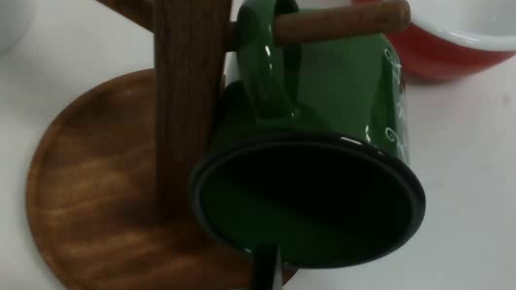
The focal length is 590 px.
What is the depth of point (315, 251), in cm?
27.7
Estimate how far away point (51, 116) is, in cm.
33.1
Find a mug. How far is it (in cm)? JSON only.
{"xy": [305, 172], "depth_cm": 30.5}
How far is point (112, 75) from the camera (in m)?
0.353
